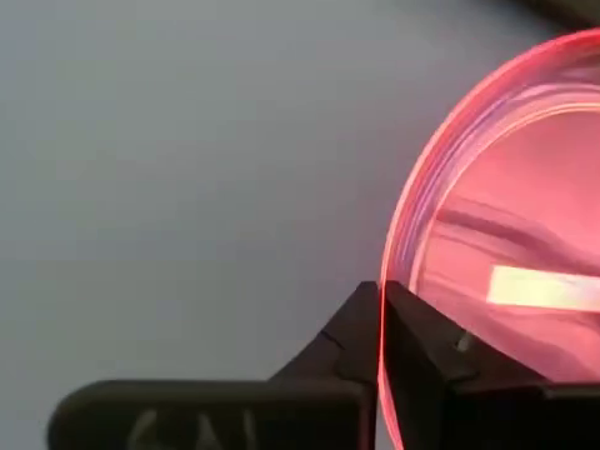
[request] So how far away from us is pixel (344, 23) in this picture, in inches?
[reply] 4.4
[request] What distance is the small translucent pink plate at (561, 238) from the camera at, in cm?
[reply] 12.0
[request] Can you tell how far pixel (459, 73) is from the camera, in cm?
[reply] 11.6
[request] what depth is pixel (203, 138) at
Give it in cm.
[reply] 11.0
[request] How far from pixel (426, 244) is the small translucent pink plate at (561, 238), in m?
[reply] 0.045
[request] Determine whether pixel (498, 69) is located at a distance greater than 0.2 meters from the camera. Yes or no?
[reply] no
